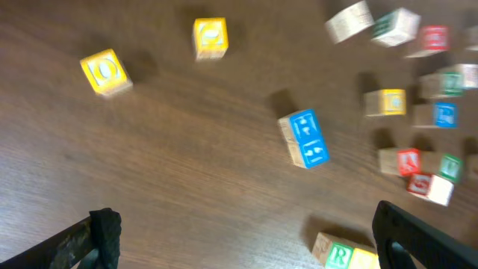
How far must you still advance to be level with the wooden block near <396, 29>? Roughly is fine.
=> Roughly 25 centimeters
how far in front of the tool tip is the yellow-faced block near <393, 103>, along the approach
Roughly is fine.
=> Roughly 21 centimeters
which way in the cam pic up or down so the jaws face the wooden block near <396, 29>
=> Up
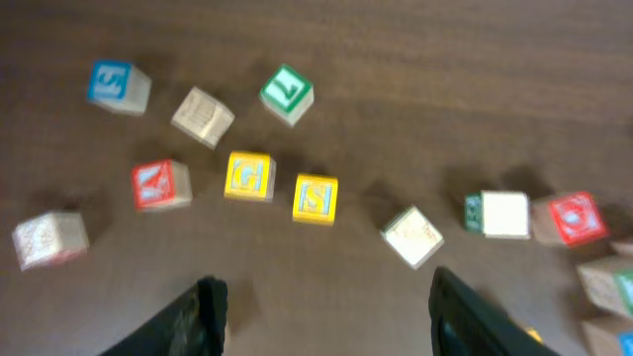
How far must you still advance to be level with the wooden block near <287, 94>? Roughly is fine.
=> Roughly 18 centimeters
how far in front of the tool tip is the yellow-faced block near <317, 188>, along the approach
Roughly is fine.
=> Roughly 14 centimeters
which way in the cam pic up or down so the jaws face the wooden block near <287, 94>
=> Up
